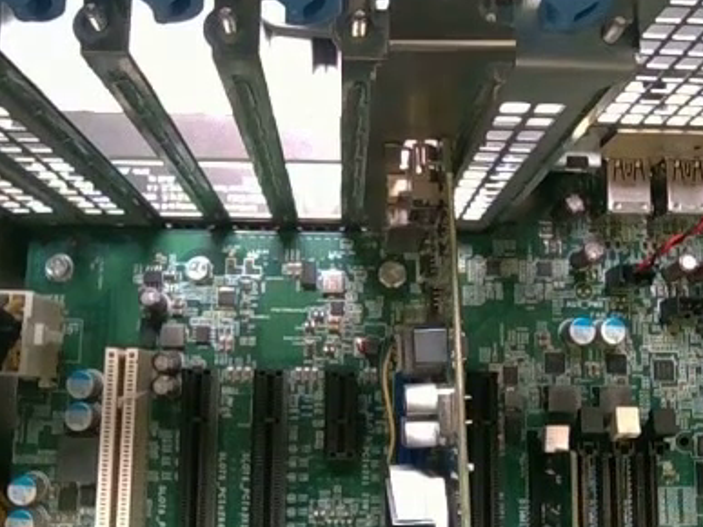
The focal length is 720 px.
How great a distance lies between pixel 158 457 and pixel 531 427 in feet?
0.359

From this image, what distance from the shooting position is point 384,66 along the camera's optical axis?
0.390 feet

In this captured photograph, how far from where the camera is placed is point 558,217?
22.1 cm

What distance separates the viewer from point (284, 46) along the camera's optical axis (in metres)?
0.119

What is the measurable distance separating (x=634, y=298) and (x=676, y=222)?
2.6cm

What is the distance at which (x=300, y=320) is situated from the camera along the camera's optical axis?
21.4 cm

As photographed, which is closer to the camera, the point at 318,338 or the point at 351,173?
the point at 351,173

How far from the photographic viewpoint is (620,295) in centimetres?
21.7

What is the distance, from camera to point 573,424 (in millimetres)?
200

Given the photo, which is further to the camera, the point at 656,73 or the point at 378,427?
the point at 378,427

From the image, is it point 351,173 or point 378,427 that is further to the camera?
point 378,427

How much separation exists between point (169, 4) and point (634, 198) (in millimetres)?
149

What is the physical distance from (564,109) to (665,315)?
0.110m

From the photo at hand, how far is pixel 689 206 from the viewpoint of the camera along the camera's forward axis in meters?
0.207

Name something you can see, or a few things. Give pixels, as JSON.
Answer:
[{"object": "gpu", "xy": [418, 402]}]

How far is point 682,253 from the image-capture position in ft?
0.710

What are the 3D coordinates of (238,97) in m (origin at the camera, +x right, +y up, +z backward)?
(-0.020, 0.030, -0.130)

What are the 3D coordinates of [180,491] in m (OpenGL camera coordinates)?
(-0.049, -0.066, -0.203)
